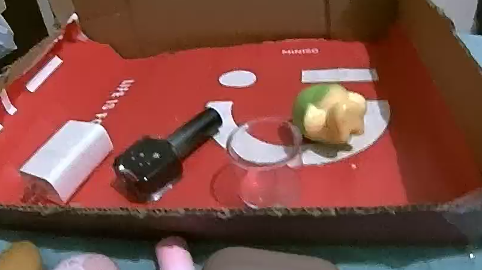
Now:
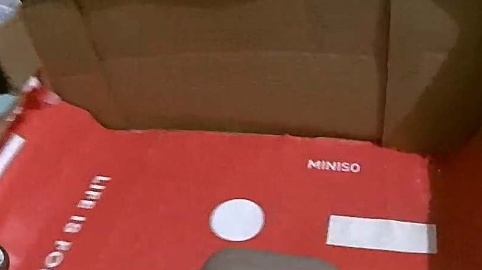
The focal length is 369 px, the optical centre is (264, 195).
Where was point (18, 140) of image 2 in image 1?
[57, 60]
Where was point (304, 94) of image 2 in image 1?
[274, 8]
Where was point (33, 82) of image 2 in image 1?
[74, 17]
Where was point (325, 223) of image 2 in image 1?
[298, 75]
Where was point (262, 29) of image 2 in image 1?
out of view
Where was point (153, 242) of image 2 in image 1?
[177, 99]
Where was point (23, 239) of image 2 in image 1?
[68, 116]
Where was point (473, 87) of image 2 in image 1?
out of view
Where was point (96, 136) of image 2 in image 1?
[116, 63]
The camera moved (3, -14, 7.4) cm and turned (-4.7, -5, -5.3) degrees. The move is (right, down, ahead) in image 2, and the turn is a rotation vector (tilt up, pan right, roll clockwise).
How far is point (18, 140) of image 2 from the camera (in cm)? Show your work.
Same point in image 1: (57, 60)
Lens distortion: too large to triangulate
Estimated depth ≈ 25.4 cm
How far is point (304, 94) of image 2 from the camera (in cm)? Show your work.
Same point in image 1: (274, 8)
Lens distortion: too large to triangulate
Estimated depth ≈ 23.5 cm
